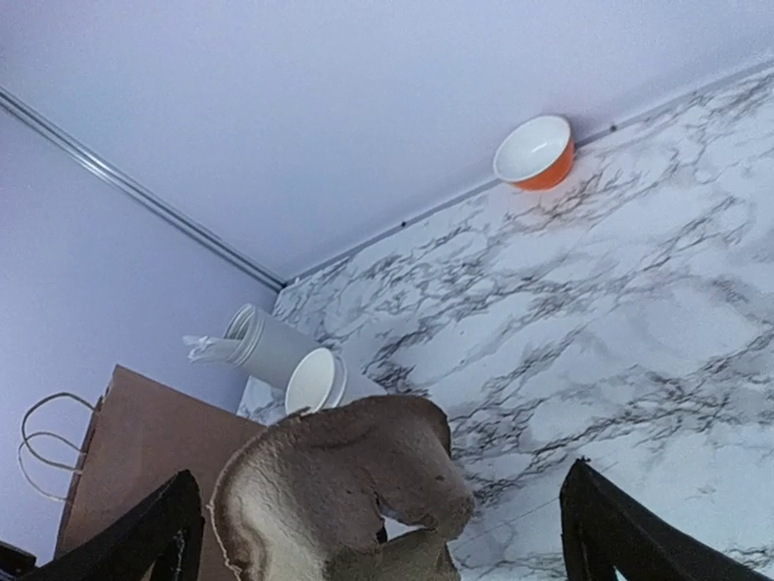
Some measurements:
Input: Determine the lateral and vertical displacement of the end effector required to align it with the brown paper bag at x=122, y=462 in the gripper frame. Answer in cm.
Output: left by 27.5 cm, then down by 24.4 cm
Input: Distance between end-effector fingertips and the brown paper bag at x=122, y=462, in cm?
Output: 41.2 cm
